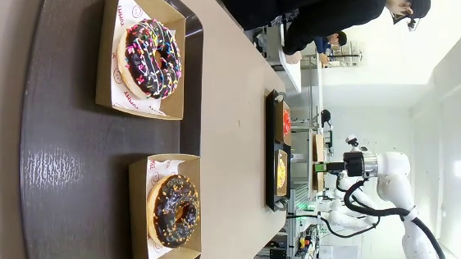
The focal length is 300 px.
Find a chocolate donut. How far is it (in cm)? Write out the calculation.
Pixel: (174, 204)
Edge pixels: (173, 175), (173, 247)
Apparent size = 247 - 175 = 72 px
True size ≈ 8.9 cm
Distance = focal length × true size / apparent size = 300 × 8.9 / 72 = 37.1 cm
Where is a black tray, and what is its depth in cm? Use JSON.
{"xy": [276, 202], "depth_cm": 98.5}
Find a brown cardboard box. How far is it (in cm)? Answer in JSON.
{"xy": [155, 7], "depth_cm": 31.2}
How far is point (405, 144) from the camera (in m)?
4.221
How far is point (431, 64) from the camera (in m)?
3.864
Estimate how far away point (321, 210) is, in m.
3.170
